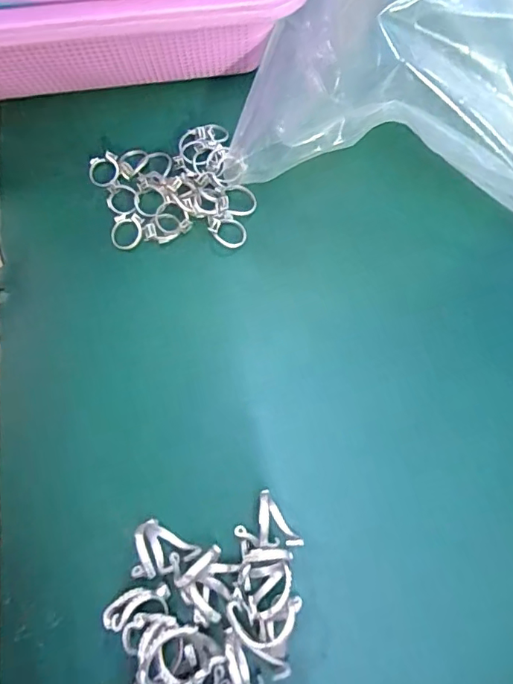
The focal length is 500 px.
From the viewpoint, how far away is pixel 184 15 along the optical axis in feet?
0.754

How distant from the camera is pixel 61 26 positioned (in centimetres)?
22.8

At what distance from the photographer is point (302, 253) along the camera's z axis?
29.7 cm

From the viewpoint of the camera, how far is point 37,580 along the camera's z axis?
0.260 m

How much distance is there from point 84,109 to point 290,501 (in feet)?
0.894

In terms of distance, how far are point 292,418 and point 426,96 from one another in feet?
0.583

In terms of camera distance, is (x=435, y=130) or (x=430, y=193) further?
(x=430, y=193)

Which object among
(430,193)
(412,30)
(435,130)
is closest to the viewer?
(412,30)

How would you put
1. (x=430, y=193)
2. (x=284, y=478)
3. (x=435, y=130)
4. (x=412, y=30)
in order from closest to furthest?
(x=412, y=30)
(x=435, y=130)
(x=284, y=478)
(x=430, y=193)

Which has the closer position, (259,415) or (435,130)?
(435,130)

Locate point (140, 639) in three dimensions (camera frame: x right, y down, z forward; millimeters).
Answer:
(-47, 115, 244)

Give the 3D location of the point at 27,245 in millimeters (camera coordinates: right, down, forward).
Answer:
(-136, -61, 296)

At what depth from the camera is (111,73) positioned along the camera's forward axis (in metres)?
0.291

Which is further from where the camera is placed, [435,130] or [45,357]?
[45,357]

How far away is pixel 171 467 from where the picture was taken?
10.95 inches

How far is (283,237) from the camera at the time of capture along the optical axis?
29.8cm

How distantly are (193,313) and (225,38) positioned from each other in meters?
0.161

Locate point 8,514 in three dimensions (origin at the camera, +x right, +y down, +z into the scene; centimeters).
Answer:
(-11.6, 7.4, 26.7)

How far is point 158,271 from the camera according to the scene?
29.8 cm

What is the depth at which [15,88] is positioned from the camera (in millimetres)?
297

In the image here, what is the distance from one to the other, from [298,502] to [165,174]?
197 mm

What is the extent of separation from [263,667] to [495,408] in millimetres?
160

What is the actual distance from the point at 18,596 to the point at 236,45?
0.990 ft
